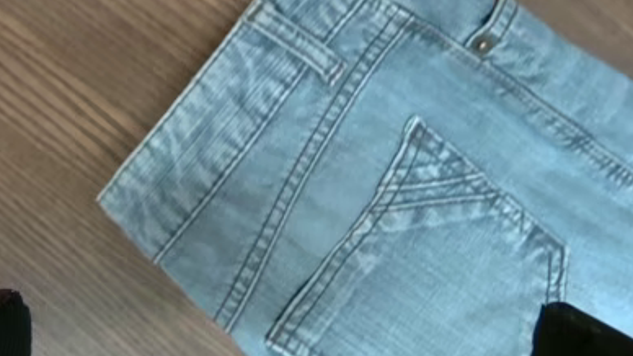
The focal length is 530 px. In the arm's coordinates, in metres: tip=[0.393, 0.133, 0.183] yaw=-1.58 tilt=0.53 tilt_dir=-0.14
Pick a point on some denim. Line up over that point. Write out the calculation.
Denim: pixel (405, 175)
Where the gripper would land: (256, 223)
Gap right in the picture ≈ 0.081 m
Gap up in the picture ≈ 0.026 m
Picture right, in the arm's axes = (cos(yaw), sin(yaw)) = (cos(-1.58), sin(-1.58)) = (-0.009, -1.000)
Picture up, in the arm's axes = (-sin(yaw), cos(yaw)) = (1.000, -0.009)
Move = gap right × picture right + gap up × picture up = 0.081 × (-0.009, -1.000) + 0.026 × (1.000, -0.009) = (0.025, -0.081) m
Target = tip + move = (0.393, 0.133) + (0.025, -0.081) = (0.418, 0.052) m
Length of the move = √(0.025² + (-0.081)²) = 0.085 m
Lined up already (within 0.02 m)? 0.085 ≥ 0.02, so no
